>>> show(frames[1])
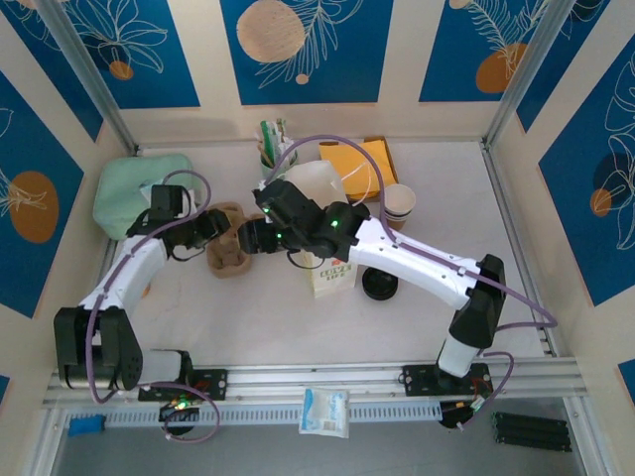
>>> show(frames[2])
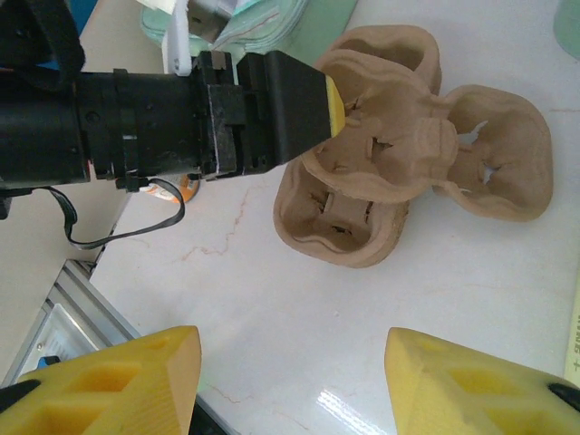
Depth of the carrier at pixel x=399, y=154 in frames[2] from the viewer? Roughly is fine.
276 mm
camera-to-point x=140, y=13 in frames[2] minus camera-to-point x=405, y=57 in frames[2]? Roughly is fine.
185 mm
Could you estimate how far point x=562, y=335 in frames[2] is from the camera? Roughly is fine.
268 mm
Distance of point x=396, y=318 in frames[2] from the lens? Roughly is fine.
325 mm
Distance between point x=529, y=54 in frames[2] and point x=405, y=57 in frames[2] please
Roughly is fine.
119 mm
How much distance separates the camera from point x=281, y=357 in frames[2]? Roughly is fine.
368 mm
